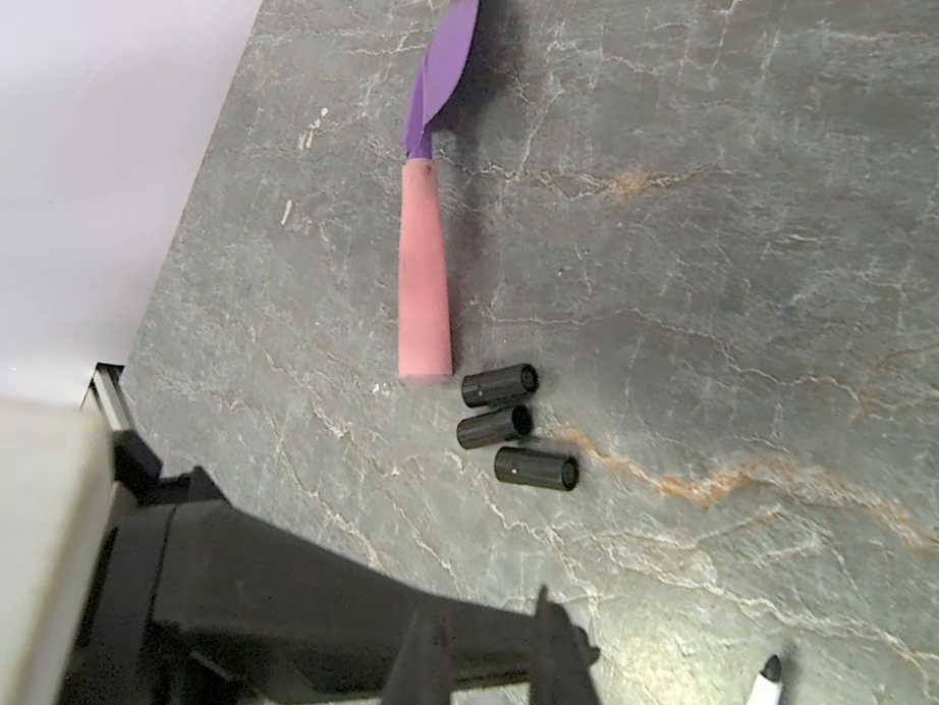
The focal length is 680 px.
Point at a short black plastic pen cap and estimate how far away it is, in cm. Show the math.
Pixel: (522, 466)
Edge pixels: (494, 463), (578, 473)
Size in pixels = sqrt((578 - 494)**2 + (473 - 463)**2) = 85 px
True size ~ 3.5 cm
Depth = focal length * true size / size in pixels = 680 * 3.5 / 85 = 28.0 cm
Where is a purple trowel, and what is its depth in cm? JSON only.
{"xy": [422, 232], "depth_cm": 32.7}
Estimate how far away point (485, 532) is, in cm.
29.5
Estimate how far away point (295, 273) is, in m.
0.442
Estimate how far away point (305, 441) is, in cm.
39.9
